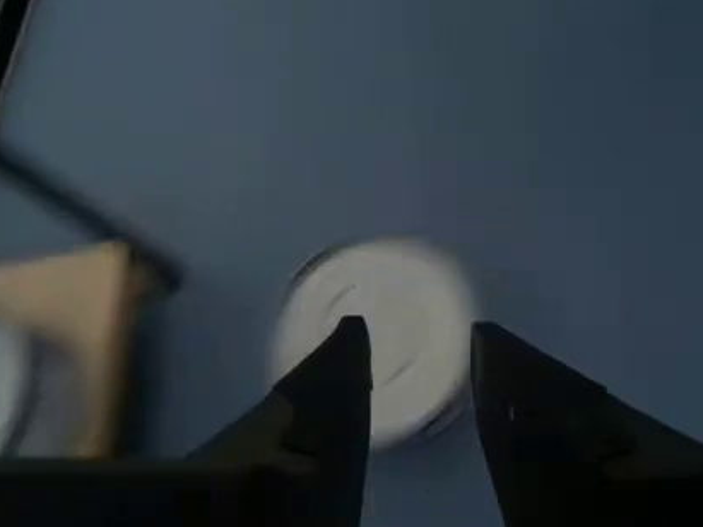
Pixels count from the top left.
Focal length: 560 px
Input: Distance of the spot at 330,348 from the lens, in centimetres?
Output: 9.2 centimetres or so.
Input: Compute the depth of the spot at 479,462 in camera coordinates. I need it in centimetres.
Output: It's 21.4 centimetres away.
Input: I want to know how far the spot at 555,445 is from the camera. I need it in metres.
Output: It's about 0.069 metres away.
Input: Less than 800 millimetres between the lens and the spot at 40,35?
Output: Yes
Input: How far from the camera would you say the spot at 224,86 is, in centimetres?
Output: Close to 35.2 centimetres.
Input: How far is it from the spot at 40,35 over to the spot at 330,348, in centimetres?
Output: About 48.6 centimetres apart.
